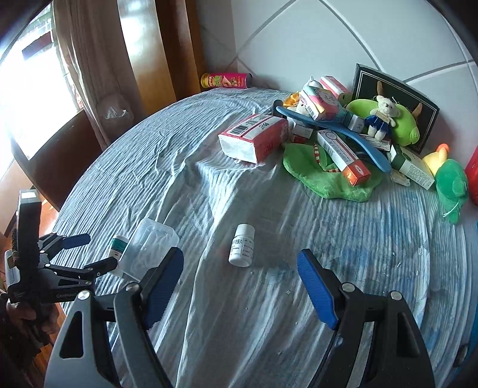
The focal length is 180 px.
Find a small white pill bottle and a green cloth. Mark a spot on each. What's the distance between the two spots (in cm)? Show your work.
Small white pill bottle: at (242, 246), depth ~ 21.8 cm
Green cloth: at (326, 176), depth ~ 29.5 cm
Offset across the image ~ 17.8 cm
Depth offset = 29.5 - 21.8 = 7.7 cm
Total distance = sqrt(offset across the image**2 + depth offset**2) = sqrt(17.8**2 + 7.7**2) = 19.4 cm
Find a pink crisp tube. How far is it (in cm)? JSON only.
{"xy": [227, 81], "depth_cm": 60.1}
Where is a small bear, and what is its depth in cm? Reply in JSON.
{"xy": [382, 116], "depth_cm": 27.5}
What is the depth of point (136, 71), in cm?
66.2
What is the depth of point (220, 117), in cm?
47.1
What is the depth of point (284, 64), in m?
0.517
